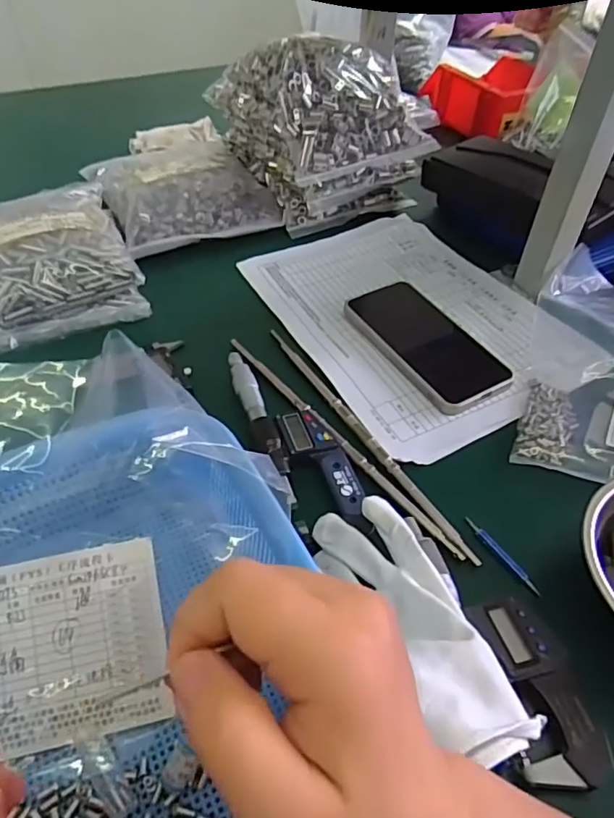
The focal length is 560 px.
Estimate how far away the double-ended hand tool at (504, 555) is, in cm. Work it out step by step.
Edges: (464, 518), (540, 595)
Physical size across the view ~ 6.7 cm
Size in the image = sqrt((540 - 464)**2 + (595 - 518)**2) = 108 px
Depth = focal length * physical size / size in the image = 560 * 6.7 / 108 = 34.7 cm
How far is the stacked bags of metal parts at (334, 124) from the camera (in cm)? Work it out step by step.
Edges: (283, 38), (373, 212)
Physical size across the view ~ 22.1 cm
Size in the image = sqrt((373 - 283)**2 + (212 - 38)**2) = 196 px
Depth = focal length * physical size / size in the image = 560 * 22.1 / 196 = 63.1 cm
